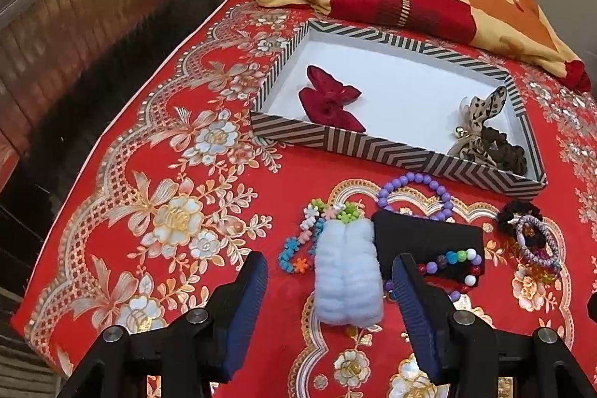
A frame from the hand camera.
After rotating the frame by 180°, which direction from the red bow, left or right, would you look to find the black roll? Answer: left
If the gripper traveled in a straight line from the camera to each object, which trip would be longer, the pale blue fluffy scrunchie or the red bow? Answer: the red bow
In a NumPy image array indexed as img[row, col] with row 0 at the top, is the row index of the red bow smaller than that of the black roll? Answer: yes
When rendering a z-buffer whose values increase with distance from the camera, which has the larger value, the pale blue fluffy scrunchie or the red bow? Answer: the red bow
Which direction, right or left as seen in the image, should the red bow be nudged to get it closer to the black roll? Answer: right
